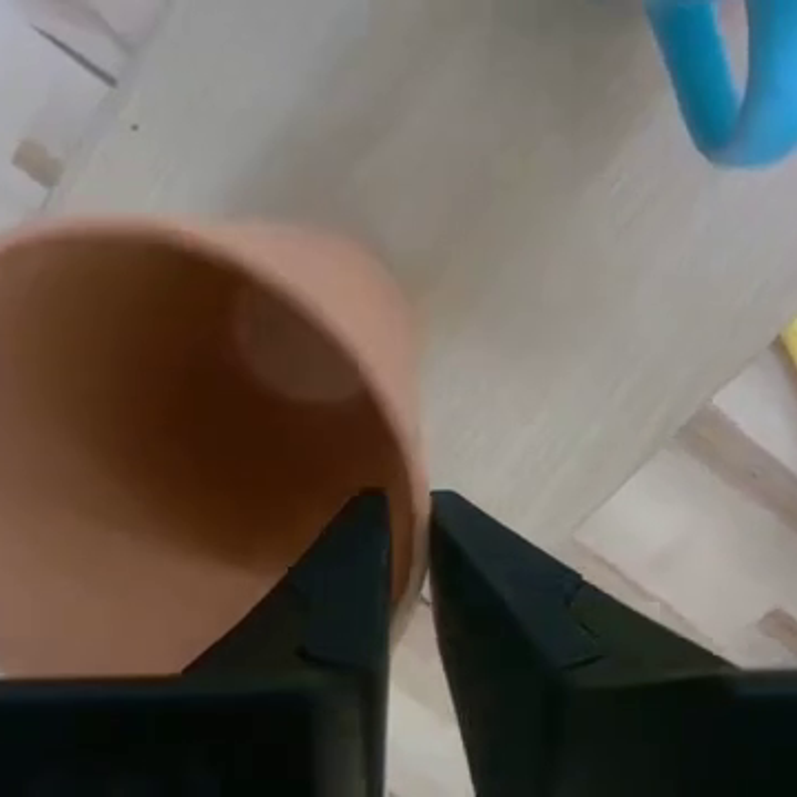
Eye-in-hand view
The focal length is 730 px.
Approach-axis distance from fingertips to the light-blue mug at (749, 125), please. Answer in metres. 0.040m.
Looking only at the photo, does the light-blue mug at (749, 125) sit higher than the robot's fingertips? Yes.
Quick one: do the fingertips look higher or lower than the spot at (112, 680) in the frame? Higher.
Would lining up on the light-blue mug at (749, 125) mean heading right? Yes.
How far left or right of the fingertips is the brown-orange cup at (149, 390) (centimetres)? Left by 5.9cm.
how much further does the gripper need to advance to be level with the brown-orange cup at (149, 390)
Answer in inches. 2.5in.
